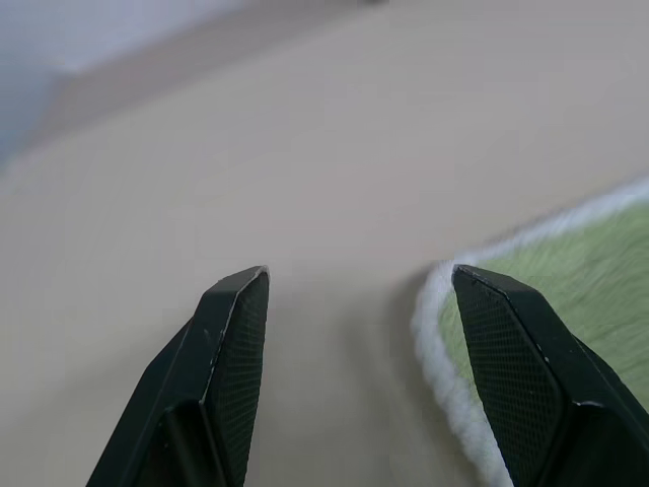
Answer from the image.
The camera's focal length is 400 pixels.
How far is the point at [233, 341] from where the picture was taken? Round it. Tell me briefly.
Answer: About 0.07 m from the camera.
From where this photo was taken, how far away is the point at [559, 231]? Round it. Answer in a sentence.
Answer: The camera is 0.16 m from the point at [559, 231].
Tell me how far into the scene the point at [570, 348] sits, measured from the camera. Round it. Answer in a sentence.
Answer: The camera is 0.06 m from the point at [570, 348].
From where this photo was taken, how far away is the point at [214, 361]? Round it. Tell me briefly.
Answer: Depth: 0.06 m.
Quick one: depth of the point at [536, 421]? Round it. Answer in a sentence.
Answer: The point at [536, 421] sits about 0.06 m away.
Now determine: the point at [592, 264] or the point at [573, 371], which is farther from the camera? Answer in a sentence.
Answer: The point at [592, 264] sits farther back.
